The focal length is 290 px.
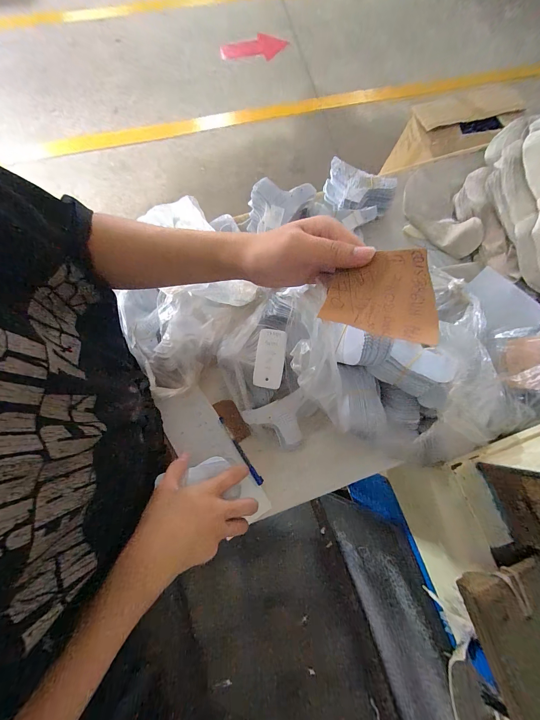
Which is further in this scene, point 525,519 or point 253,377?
point 253,377

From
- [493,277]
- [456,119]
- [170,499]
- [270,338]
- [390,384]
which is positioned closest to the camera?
[170,499]

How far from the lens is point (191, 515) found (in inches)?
12.93

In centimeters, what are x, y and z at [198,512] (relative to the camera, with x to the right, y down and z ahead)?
(-8.2, 17.4, 33.4)

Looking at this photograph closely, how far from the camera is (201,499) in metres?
0.349

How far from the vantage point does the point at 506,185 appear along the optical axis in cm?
57.9

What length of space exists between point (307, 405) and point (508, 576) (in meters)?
0.338

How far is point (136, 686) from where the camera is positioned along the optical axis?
84.6cm

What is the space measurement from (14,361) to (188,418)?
14.12 inches

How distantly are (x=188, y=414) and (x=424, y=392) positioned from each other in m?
0.410

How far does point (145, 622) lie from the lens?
99.9cm

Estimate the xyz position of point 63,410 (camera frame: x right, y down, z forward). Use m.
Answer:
(-0.186, 0.045, 0.263)

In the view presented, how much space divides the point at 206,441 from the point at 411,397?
370 millimetres

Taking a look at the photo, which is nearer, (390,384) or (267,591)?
(390,384)

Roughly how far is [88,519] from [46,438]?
4.49 inches

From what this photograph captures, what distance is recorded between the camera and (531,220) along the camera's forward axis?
54.7cm

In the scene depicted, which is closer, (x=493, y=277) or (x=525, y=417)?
(x=525, y=417)

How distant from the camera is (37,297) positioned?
266mm

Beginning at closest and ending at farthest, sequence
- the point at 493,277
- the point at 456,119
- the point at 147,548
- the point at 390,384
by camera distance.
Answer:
the point at 147,548
the point at 390,384
the point at 493,277
the point at 456,119

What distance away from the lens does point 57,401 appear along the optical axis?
0.256 meters

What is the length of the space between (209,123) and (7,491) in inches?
88.89

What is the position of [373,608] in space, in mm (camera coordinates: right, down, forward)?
(399, 956, 1125)

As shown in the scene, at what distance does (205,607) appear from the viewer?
3.490ft
